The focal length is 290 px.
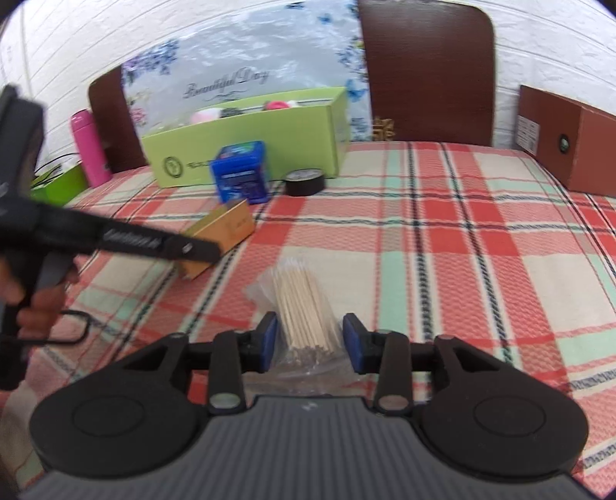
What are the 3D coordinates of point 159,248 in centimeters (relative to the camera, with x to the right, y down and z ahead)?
(-9.1, -0.1, 15.9)

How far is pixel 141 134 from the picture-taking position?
0.509 metres

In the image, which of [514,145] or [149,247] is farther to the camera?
[514,145]

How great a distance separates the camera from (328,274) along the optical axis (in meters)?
0.210

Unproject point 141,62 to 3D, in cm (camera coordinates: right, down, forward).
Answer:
(-33.5, -37.7, 40.6)

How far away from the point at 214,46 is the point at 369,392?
52.4 centimetres

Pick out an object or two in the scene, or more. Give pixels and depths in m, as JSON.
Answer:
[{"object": "checked tablecloth", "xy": [462, 269], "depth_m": 0.191}, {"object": "pink bottle", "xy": [89, 150], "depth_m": 0.493}]

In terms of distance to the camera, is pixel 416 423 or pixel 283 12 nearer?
pixel 416 423

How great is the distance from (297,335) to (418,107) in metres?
0.404

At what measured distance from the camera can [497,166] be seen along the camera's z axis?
0.303 meters

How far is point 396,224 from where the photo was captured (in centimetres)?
24.5

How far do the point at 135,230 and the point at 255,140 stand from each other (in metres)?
0.209

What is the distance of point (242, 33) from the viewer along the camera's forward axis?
14.09 inches

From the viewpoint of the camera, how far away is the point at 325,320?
0.447 feet

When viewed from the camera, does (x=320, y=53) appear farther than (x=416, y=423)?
Yes

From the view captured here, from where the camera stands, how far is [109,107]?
48.3 centimetres

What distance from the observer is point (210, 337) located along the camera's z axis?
17.3cm

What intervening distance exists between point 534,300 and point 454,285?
2.54 inches
